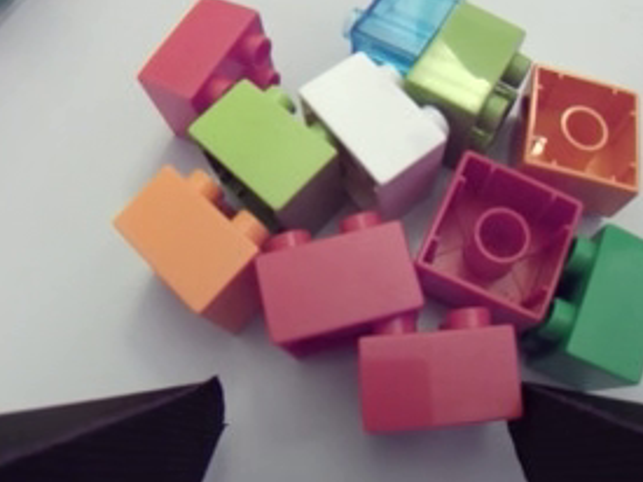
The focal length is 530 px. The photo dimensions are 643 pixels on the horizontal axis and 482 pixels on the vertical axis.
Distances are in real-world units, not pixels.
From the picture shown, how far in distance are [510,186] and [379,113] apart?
0.036m

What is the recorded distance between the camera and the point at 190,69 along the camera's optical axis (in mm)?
126

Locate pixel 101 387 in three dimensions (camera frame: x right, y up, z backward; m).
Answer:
(-0.062, -0.040, -0.135)

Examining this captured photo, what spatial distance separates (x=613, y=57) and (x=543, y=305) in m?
0.102

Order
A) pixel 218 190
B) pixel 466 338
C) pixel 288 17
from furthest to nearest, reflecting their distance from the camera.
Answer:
pixel 288 17 > pixel 218 190 > pixel 466 338

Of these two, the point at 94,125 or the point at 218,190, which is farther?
the point at 94,125

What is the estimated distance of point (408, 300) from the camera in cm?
10.4

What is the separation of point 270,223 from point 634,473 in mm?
93

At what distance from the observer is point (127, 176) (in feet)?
0.506

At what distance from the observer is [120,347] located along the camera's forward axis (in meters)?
0.138

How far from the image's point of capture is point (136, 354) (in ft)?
0.450

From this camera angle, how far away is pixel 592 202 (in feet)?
0.411

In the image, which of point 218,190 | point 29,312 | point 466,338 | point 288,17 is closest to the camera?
point 466,338

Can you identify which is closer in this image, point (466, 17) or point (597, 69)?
point (466, 17)

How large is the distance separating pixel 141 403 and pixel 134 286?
2.72 inches

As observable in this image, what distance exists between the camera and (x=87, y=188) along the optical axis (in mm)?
155

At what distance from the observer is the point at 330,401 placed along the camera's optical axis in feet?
0.423

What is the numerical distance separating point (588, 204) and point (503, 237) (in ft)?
0.092

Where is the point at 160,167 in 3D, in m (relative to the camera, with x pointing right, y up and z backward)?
(-0.049, 0.022, -0.154)

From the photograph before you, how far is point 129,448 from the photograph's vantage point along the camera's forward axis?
0.071 m

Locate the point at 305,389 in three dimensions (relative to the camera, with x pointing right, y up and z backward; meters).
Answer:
(-0.004, -0.037, -0.130)

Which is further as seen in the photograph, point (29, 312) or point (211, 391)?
point (29, 312)
